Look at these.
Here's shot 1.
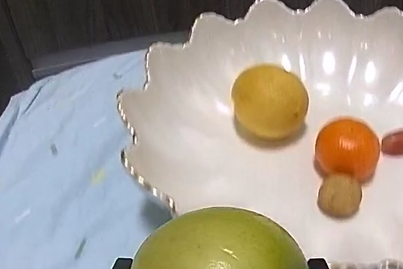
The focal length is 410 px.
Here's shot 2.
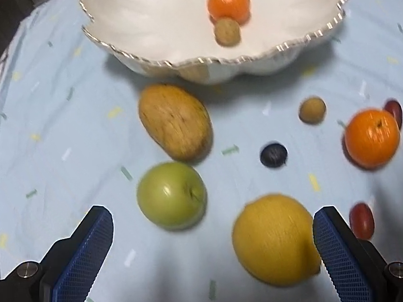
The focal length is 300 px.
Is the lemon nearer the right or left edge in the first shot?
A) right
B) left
A
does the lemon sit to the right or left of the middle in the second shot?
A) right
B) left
A
